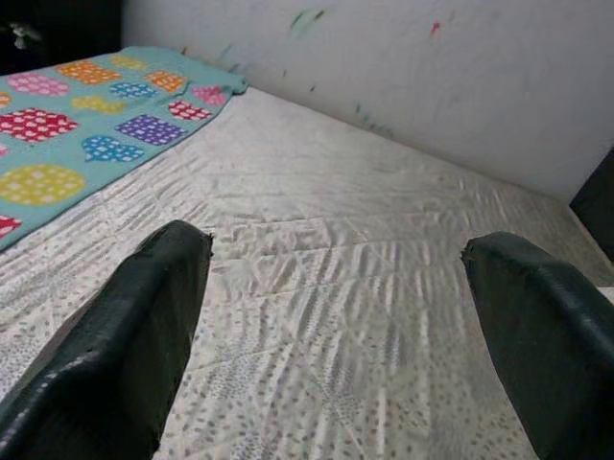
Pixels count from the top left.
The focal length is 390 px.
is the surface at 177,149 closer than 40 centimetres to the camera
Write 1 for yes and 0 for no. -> 0
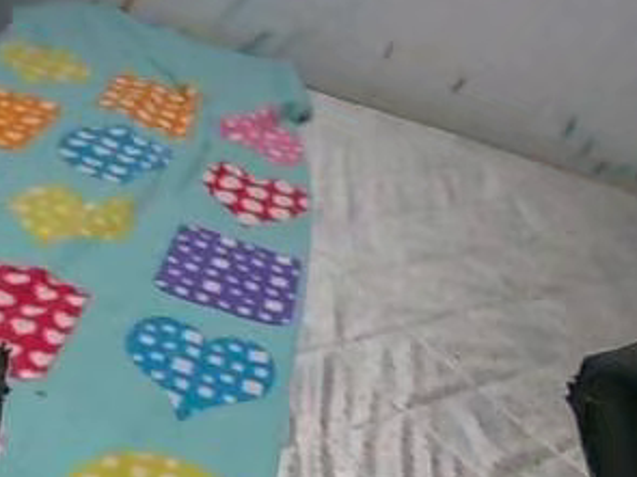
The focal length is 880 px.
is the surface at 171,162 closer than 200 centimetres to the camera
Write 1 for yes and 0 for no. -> 1
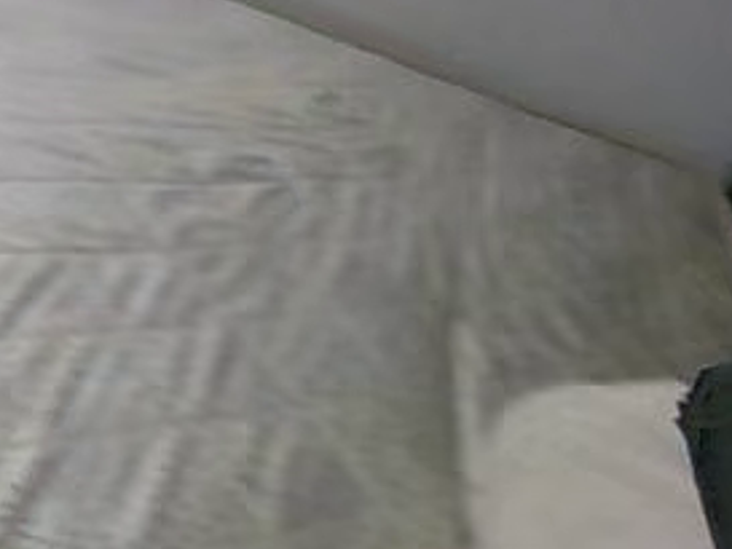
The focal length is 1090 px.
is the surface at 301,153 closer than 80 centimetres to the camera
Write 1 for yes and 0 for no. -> 0
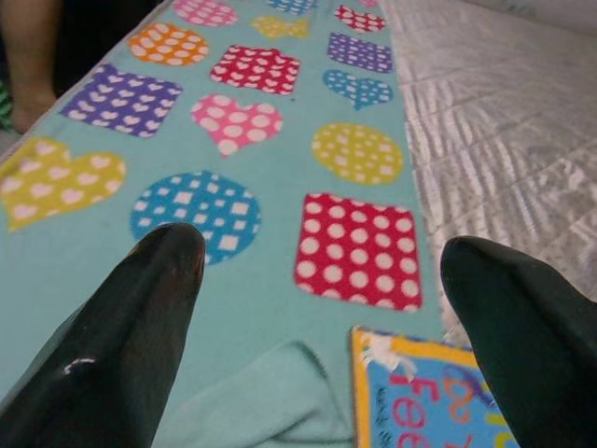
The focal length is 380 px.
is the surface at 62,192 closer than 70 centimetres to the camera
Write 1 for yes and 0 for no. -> 1
